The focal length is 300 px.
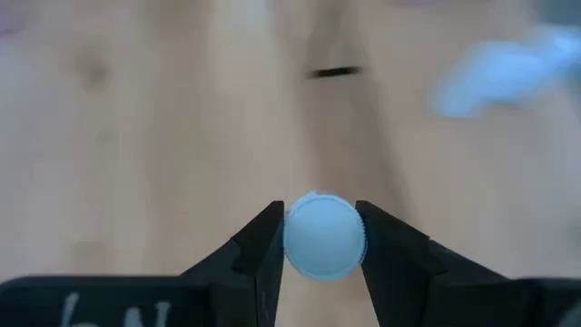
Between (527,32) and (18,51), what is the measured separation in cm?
60.1

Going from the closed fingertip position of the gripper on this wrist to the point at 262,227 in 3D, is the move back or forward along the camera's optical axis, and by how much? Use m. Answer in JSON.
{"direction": "back", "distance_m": 0.030}

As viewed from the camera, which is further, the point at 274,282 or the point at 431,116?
the point at 431,116

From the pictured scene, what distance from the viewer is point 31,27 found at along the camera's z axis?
15.59 inches

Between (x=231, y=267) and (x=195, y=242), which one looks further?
(x=195, y=242)

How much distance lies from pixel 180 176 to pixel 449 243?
0.957 ft

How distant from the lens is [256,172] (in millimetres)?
370

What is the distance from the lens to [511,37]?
0.29 m

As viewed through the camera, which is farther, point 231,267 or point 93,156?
point 93,156

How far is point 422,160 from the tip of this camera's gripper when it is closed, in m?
0.16

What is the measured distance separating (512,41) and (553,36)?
81 millimetres

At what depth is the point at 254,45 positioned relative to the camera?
425 mm

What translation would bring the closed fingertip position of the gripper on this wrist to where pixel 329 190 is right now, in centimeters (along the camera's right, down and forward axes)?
(3.8, 1.9, 26.4)

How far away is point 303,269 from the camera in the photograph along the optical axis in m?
0.09

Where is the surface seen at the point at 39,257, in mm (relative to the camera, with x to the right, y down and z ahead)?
(-271, 104, 315)

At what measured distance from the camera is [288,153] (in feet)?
1.25

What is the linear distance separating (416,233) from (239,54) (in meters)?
0.40

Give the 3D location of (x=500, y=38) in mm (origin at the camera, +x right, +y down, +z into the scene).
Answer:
(204, -119, 284)

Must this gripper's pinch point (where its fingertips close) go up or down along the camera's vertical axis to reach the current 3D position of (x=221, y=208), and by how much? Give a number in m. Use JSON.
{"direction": "down", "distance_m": 0.038}

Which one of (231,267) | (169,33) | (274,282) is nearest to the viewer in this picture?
(231,267)

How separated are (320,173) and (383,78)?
15.6cm

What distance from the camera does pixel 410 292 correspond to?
6.5 centimetres

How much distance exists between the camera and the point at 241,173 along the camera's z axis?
0.37 m

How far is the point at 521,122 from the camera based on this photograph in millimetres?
258

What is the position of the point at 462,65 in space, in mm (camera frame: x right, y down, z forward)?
(158, -88, 270)

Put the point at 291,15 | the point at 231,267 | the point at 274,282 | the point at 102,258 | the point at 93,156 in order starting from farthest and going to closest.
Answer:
the point at 291,15, the point at 93,156, the point at 102,258, the point at 274,282, the point at 231,267

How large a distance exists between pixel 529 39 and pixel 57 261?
539mm
